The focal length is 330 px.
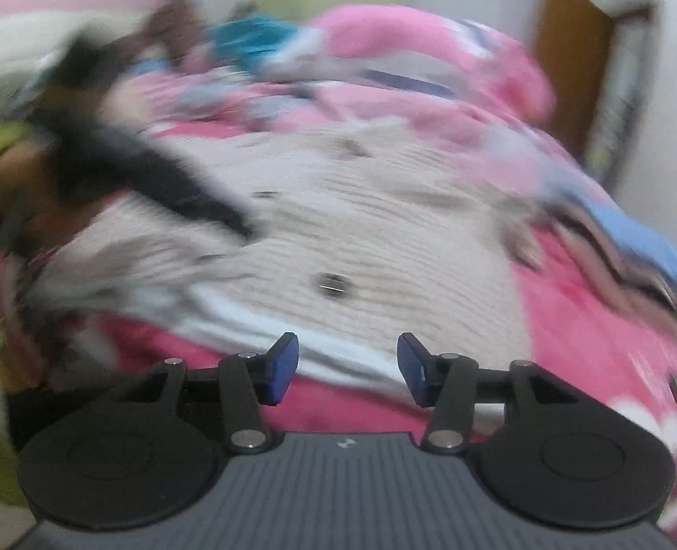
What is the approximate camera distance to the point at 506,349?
9.97 inches

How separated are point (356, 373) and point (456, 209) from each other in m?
0.372

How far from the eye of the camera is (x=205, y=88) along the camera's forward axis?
0.842 meters

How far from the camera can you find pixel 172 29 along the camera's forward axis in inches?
40.53

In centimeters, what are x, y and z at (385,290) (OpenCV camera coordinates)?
(4.3, 1.4, 30.4)

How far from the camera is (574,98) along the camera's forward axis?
6.446 feet

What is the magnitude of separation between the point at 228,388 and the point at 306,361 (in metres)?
0.134

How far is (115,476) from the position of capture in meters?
0.042

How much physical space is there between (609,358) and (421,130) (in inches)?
22.35

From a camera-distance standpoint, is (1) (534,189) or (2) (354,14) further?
(2) (354,14)

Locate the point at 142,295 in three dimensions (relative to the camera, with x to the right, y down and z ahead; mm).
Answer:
(-157, 17, 236)

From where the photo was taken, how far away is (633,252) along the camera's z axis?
1.103ft

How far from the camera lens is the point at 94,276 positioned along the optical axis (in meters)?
0.239

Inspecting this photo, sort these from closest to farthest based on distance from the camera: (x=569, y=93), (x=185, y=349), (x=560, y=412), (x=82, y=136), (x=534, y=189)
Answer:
(x=560, y=412) < (x=82, y=136) < (x=185, y=349) < (x=534, y=189) < (x=569, y=93)

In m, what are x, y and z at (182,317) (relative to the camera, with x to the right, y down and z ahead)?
(-0.115, 0.032, 0.227)

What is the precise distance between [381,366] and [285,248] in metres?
0.170

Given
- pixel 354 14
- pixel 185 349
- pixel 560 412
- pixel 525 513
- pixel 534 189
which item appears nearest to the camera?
pixel 525 513

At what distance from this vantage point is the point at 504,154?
60.5cm

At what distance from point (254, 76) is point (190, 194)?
36.35 inches

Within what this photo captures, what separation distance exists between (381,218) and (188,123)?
66.4 centimetres

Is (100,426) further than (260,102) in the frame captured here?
No

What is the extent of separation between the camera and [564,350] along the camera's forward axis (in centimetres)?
28.1

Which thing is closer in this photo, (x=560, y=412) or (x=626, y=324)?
(x=560, y=412)
